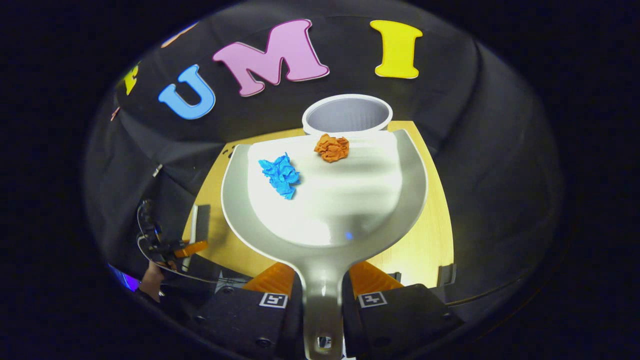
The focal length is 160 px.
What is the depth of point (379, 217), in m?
0.136
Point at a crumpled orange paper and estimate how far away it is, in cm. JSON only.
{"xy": [332, 147], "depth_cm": 15.5}
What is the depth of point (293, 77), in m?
0.355
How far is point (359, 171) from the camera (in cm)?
15.2
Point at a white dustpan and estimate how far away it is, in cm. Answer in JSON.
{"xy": [325, 200], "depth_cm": 15.0}
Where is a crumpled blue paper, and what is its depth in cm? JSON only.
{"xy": [281, 175], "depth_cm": 15.4}
